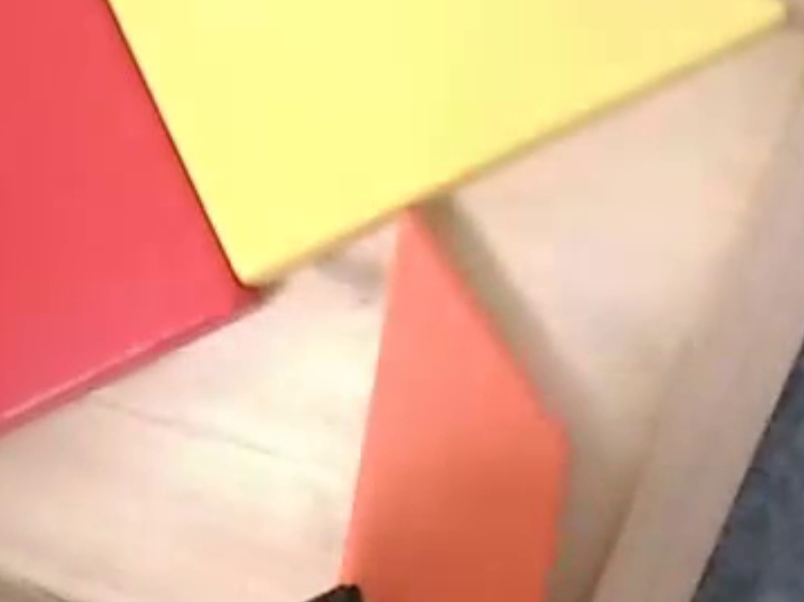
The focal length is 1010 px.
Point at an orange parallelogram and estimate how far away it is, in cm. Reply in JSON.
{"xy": [455, 515], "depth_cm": 13.0}
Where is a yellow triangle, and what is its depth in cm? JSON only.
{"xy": [366, 54], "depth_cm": 12.6}
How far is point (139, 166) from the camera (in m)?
0.132
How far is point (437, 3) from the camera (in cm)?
12.3
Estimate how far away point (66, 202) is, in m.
0.134
